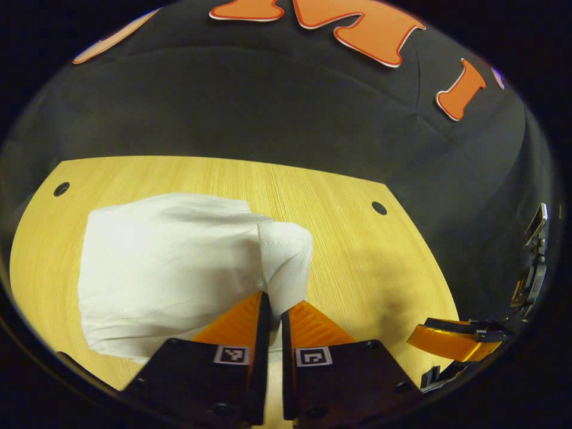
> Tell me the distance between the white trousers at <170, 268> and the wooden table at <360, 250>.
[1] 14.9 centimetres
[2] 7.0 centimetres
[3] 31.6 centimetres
[3] 31.6 centimetres
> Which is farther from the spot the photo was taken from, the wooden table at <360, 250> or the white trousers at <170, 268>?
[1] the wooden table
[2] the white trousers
[1] the wooden table
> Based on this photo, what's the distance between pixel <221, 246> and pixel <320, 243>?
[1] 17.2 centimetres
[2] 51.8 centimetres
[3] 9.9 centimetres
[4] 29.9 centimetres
[1] 17.2 centimetres
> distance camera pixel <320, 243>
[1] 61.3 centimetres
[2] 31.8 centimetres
[2] 31.8 centimetres
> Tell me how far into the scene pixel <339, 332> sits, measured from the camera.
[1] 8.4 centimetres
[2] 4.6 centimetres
[1] 8.4 centimetres
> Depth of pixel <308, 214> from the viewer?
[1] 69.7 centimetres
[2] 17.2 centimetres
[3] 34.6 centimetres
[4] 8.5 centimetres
[3] 34.6 centimetres
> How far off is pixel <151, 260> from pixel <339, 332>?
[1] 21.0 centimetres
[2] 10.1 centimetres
[1] 21.0 centimetres
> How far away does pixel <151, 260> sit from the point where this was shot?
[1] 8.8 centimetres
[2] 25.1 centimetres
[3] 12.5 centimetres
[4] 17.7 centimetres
[4] 17.7 centimetres
